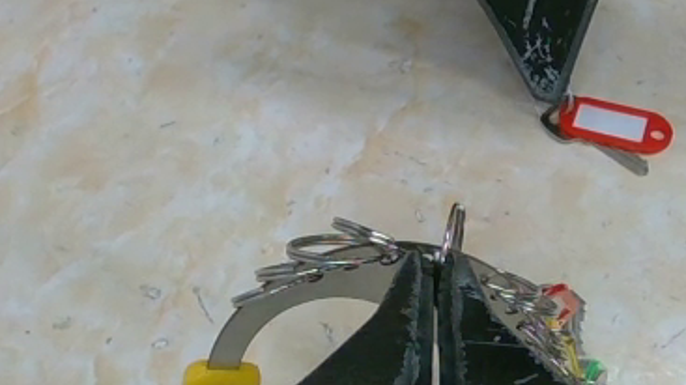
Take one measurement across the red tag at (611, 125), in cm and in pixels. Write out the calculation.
Physical span ≈ 4.9 cm
Endpoints: (559, 112), (670, 140)
Span in the image = √((670 − 559)² + (140 − 112)²) = 114 px
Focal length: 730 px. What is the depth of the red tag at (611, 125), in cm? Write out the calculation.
Depth = focal length × physical span / span in the image = 730 × 4.9 / 114 = 31.4 cm
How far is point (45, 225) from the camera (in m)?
0.332
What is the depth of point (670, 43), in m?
0.341
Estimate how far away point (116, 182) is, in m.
0.341
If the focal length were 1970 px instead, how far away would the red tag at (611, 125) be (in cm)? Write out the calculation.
Depth = focal length × physical span / span in the image = 1970 × 4.9 / 114 = 84.7 cm
